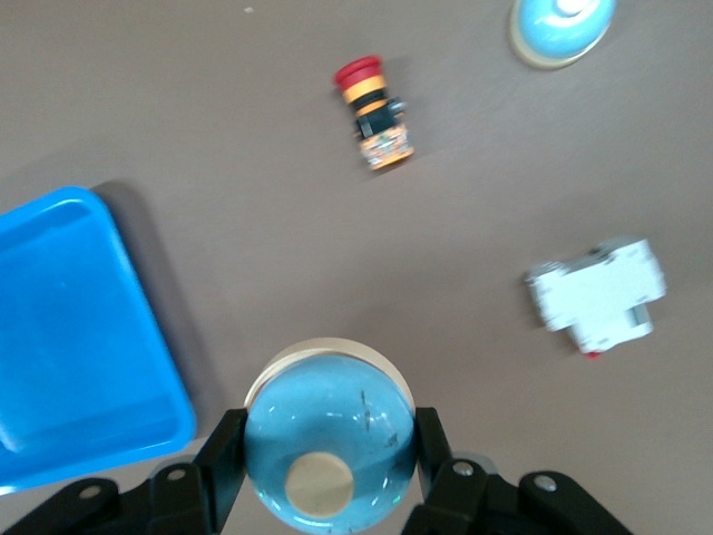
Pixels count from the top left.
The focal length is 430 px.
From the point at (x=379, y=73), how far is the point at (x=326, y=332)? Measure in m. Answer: 0.218m
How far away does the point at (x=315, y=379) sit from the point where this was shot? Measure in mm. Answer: 136mm
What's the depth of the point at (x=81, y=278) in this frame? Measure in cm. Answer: 42.1cm
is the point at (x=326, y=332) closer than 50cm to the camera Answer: Yep
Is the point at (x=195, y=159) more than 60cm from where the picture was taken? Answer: Nope
